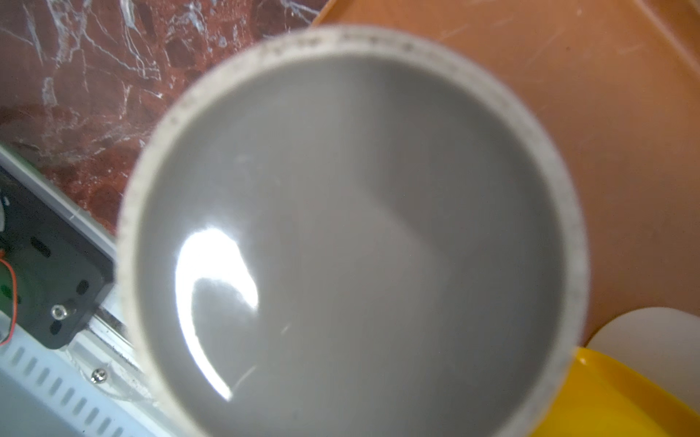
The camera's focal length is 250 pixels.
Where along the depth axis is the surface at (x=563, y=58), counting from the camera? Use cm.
13.7 centimeters.
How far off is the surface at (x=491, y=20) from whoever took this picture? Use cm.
13.6 centimeters.
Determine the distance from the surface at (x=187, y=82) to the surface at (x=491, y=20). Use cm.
18.0 centimeters.
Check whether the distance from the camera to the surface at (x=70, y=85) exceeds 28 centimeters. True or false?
False.
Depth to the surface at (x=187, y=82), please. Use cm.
15.2 centimeters.
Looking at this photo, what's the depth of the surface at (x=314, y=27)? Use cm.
13.2 centimeters.
